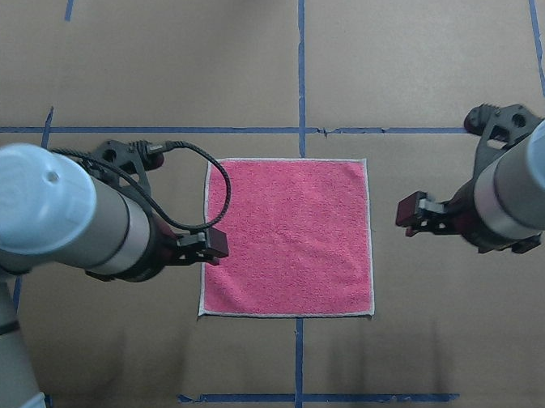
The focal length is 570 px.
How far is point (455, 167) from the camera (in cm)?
88.4
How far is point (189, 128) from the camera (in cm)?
90.0
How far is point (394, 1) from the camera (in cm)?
98.8
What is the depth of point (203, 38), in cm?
95.7
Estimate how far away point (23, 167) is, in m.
0.395
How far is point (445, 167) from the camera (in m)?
0.883
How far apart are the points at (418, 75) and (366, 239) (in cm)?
29.7
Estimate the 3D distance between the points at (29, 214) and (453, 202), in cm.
37.5
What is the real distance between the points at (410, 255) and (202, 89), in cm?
42.8
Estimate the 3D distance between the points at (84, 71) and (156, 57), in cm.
12.0
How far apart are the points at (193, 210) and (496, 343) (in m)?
0.477
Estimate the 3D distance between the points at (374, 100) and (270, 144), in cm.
18.5
